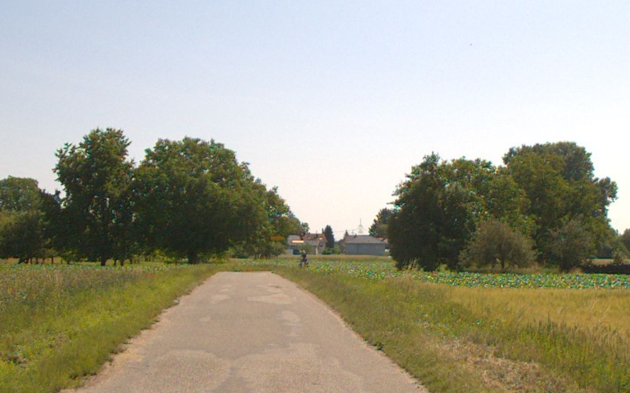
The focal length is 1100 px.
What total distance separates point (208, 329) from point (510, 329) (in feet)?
18.0

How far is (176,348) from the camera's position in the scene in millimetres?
15521

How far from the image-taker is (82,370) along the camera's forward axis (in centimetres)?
1270

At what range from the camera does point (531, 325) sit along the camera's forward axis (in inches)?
593

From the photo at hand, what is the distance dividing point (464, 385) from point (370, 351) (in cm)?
449

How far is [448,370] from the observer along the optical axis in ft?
39.8

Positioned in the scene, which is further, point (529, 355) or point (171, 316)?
point (171, 316)

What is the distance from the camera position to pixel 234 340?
649 inches

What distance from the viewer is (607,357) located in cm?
1162

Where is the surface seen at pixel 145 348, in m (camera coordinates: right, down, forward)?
(-2.40, 2.07, 15.62)

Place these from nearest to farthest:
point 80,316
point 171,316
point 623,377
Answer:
point 623,377 < point 80,316 < point 171,316

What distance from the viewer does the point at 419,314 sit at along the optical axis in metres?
19.0

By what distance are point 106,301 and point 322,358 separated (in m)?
10.3

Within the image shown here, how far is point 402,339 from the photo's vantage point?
15.7 m

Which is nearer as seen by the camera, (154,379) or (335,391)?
(335,391)

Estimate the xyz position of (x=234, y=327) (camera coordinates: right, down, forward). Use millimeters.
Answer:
(-1417, 2188, 19292)

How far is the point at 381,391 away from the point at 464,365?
1.61m

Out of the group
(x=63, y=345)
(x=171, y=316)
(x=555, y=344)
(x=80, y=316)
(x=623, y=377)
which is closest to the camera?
(x=623, y=377)

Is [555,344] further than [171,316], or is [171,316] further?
[171,316]

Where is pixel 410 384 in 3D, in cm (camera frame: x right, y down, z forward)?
(101, 191, 1170)

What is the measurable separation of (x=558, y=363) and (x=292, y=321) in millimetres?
8906

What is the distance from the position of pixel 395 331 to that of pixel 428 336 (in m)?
1.13

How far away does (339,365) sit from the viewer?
1339cm
